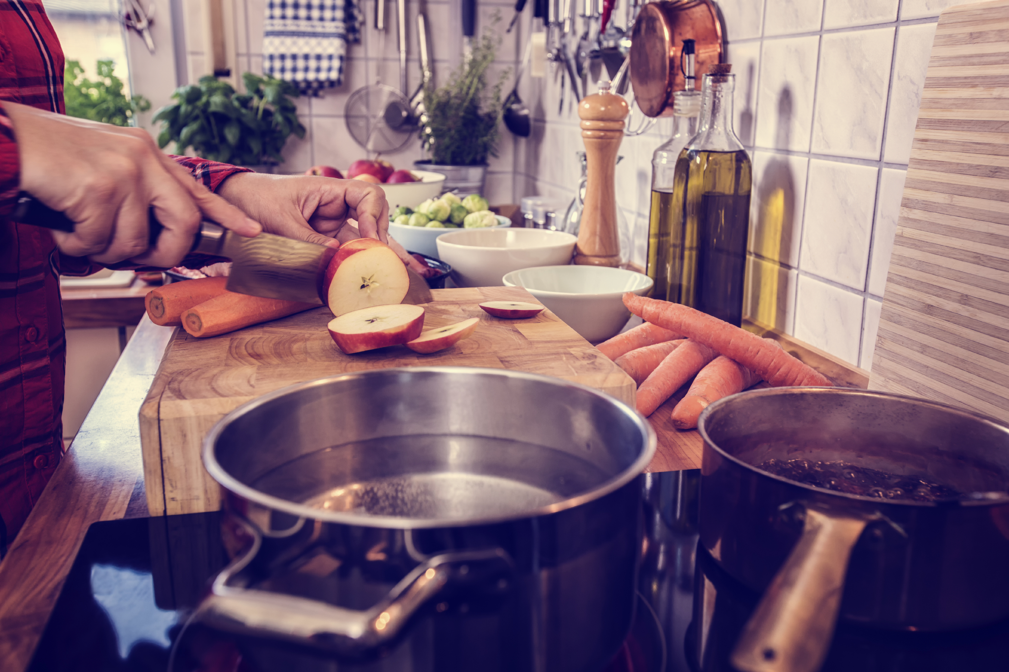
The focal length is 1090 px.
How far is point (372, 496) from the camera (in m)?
0.718
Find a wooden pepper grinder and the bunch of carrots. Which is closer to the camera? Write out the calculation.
Wooden pepper grinder: pixel (600, 176), depth: about 131.1 cm
Bunch of carrots: pixel (699, 357), depth: about 100.2 cm
Depths: 100.2 < 131.1
Closer: bunch of carrots
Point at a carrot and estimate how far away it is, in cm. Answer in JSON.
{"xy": [729, 342], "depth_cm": 98.2}
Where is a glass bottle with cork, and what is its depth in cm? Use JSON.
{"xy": [711, 209], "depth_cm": 110.7}
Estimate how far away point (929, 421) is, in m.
0.741
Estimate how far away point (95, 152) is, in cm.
75.0
